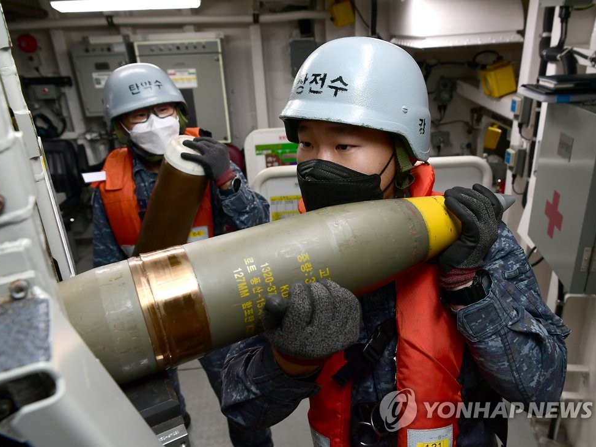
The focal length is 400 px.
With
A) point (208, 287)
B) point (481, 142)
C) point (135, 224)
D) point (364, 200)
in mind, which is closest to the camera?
point (208, 287)

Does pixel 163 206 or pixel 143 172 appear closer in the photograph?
pixel 163 206

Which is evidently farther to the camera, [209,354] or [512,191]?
[512,191]

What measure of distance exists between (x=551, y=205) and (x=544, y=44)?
1045 mm

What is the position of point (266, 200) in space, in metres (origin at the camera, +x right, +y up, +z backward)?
(-0.18, 0.13, -2.30)

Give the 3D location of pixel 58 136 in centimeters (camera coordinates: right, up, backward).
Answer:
(-275, 101, -457)

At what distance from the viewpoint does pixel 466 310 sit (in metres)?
0.92

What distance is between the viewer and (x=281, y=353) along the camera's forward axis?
2.74 feet

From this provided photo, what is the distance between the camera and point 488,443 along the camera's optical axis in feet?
3.65

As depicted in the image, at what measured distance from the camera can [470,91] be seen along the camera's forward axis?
3.62m

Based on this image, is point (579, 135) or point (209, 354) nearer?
point (579, 135)

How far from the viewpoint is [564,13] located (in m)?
1.94

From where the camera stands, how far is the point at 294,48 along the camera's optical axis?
4.14 m

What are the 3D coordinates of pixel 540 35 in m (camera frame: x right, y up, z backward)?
(1.42, 1.10, -2.36)

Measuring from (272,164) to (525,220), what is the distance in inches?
73.5

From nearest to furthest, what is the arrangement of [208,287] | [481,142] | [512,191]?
1. [208,287]
2. [512,191]
3. [481,142]

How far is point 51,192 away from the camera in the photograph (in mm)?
1150

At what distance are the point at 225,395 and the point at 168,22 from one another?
422 cm

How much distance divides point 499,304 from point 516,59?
3378mm

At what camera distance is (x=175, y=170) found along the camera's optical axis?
4.67 ft

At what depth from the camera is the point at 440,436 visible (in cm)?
98

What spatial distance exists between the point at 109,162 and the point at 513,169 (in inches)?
98.4

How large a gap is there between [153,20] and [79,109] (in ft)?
4.54
